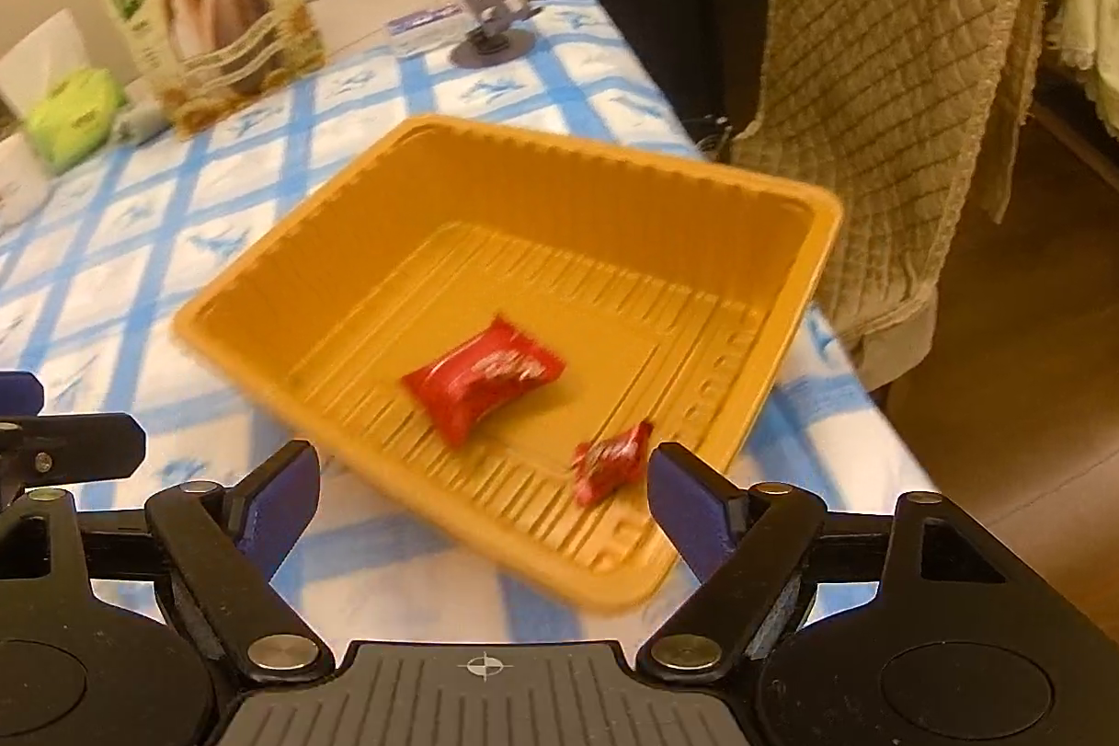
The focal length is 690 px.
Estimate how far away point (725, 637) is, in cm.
5.9
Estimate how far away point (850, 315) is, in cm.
73.1
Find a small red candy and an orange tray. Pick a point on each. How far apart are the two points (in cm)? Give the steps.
Small red candy: at (493, 368), depth ≈ 31.0 cm
Orange tray: at (671, 277), depth ≈ 35.8 cm
Gap in the image plane ≈ 10.4 cm
Depth gap = 35.8 - 31.0 = 4.8 cm
Total distance = √(gap in the image plane² + depth gap²) = √(10.4² + 4.8²) = 11.5 cm
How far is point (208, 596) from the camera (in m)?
0.065
